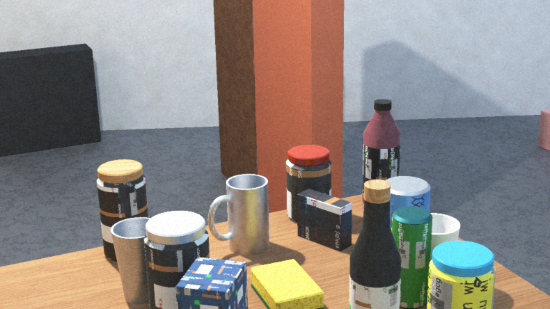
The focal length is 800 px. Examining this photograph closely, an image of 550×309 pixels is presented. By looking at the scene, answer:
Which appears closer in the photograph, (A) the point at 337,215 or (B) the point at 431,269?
(B) the point at 431,269

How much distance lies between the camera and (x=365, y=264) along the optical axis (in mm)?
919

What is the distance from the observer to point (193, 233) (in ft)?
3.306

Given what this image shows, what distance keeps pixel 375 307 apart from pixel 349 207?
33.6 centimetres

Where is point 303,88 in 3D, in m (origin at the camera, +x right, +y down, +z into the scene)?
(0.096, -0.227, 2.740)

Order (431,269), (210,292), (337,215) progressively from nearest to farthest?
(210,292) → (431,269) → (337,215)

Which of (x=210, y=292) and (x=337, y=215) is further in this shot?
(x=337, y=215)

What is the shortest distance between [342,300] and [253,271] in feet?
0.440

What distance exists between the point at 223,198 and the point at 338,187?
1645mm

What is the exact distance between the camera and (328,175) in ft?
4.409

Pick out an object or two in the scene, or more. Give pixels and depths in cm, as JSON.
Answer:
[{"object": "mug", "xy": [244, 214], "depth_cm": 123.2}, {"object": "jar", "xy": [120, 197], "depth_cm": 119.9}, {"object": "can", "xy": [413, 253], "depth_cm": 106.2}, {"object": "bottle", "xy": [381, 145], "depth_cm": 137.6}]

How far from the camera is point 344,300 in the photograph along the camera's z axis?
112.0 centimetres

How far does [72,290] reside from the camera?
1163mm

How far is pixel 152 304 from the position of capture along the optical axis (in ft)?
3.431

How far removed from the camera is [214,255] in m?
1.260

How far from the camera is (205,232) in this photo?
104.3 cm

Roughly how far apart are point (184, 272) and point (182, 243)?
1.51 inches

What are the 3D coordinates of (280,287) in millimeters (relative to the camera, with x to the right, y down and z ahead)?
(7, 182, 1098)
